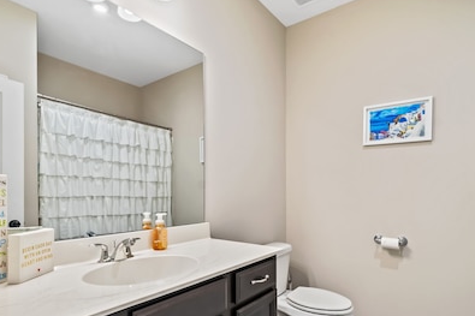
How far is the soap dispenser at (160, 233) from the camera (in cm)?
140.3
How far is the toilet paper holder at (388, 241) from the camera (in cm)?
199.6
